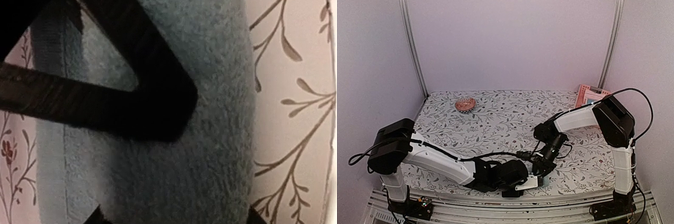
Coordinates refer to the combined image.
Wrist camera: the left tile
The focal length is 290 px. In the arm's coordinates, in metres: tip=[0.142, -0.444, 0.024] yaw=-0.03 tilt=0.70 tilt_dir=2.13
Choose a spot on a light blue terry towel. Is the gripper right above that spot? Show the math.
Light blue terry towel: pixel (185, 150)
Spot straight below the gripper: (174, 216)
Offset right in the picture ≈ 0.011 m
Offset up in the picture ≈ 0.027 m
Picture right, in the arm's axes = (cos(yaw), sin(yaw)) = (cos(-0.03), sin(-0.03)) = (1.000, -0.030)
Picture up, in the arm's axes = (-sin(yaw), cos(yaw)) = (0.030, 1.000)
Move = offset right * picture right + offset up * picture up = 0.011 * (1.000, -0.030) + 0.027 * (0.030, 1.000) = (0.012, 0.027) m
Target = tip + move = (0.142, -0.444) + (0.012, 0.027) = (0.154, -0.417) m
Distance to move = sqrt(0.012^2 + 0.027^2) = 0.030 m
Lined up (within 0.02 m)? 0.030 >= 0.02, so no
